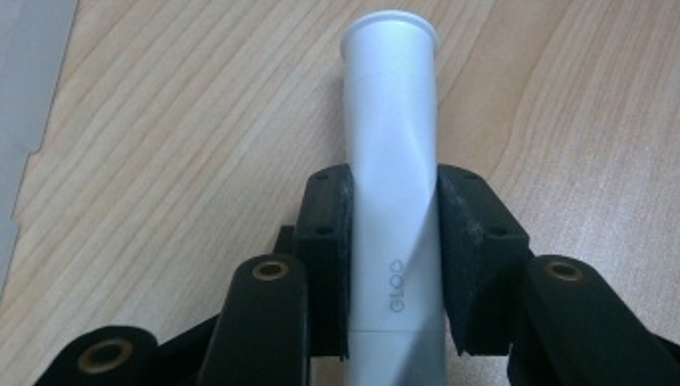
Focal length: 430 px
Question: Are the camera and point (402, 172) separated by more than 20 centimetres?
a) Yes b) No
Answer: b

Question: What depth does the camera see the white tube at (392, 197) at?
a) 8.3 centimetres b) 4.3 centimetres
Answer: a

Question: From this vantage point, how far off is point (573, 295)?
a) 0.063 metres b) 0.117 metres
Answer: a

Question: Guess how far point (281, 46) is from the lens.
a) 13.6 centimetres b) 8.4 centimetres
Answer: a

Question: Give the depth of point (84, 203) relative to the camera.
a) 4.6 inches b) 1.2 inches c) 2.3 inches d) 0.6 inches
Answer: a

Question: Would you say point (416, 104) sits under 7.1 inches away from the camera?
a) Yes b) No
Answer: a

